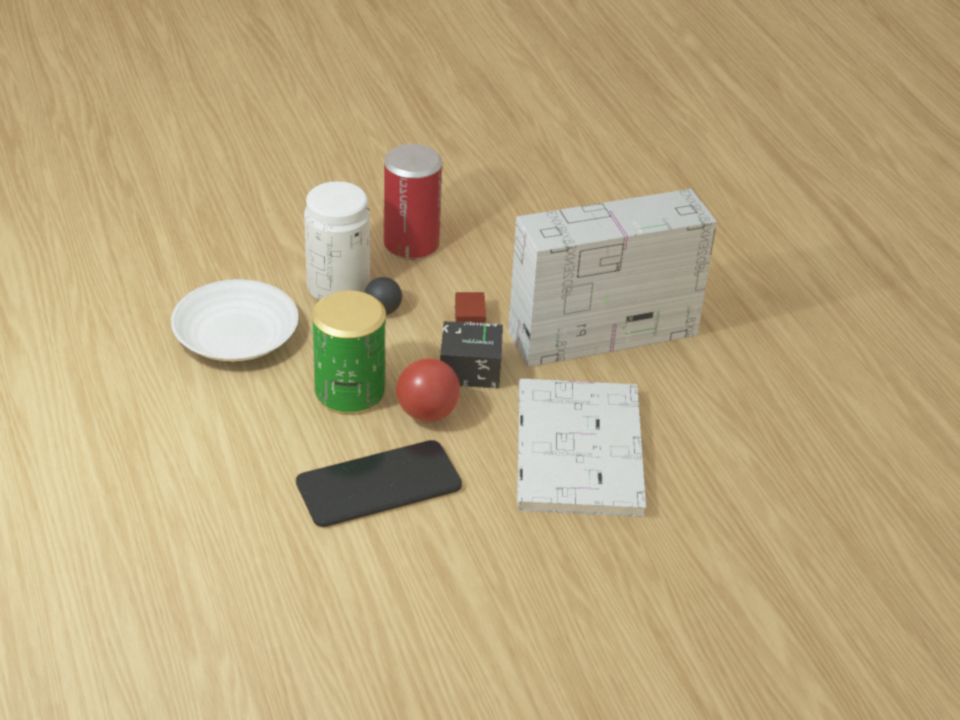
[request] What is the depth value of the can at [349, 351]? (Unit: m)
[reply] 1.60 meters
[request] Would you say the spot at [731, 178] or the ball at [385, 293] is farther from the camera?
[reply] the spot at [731, 178]
[request] Measure the ball at [385, 293] to the can at [349, 351], straight line. (Unit: m)
[reply] 0.17 meters
[request] What distance is the box at [609, 276] from the camera at? (Unit: m)
[reply] 1.68 meters
[request] Is the gap between the camera and the spot at [522, 352] smaller than 4 meters?
[reply] yep
[request] From the viewpoint of this shot, is the spot at [18, 506] under 4 meters away?
[reply] yep
[request] I'd like to know how much farther the spot at [363, 244] is than the spot at [723, 624] from where the camera is. (Unit: m)
[reply] 0.29 meters
[request] So is the spot at [593, 666] further from the camera than 2.2 meters, would you say?
[reply] nope
